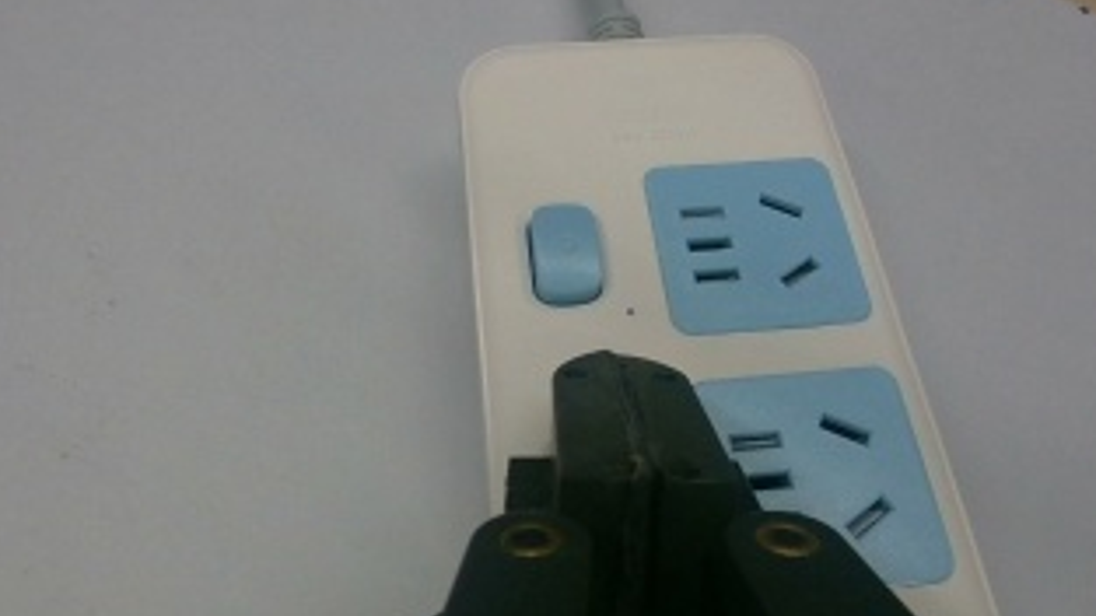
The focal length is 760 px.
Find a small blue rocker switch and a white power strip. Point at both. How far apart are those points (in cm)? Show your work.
Small blue rocker switch: pixel (565, 253), depth ≈ 12.6 cm
White power strip: pixel (716, 309), depth ≈ 12.5 cm
Difference in the image plane ≈ 2.6 cm
Depth difference = 12.6 − 12.5 = 0.1 cm
Straight-line distance = √(difference in the image plane² + depth difference²) = √(2.6² + 0.1²) = 2.6 cm
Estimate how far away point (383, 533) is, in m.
0.137
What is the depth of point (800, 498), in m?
0.112
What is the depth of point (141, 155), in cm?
17.0
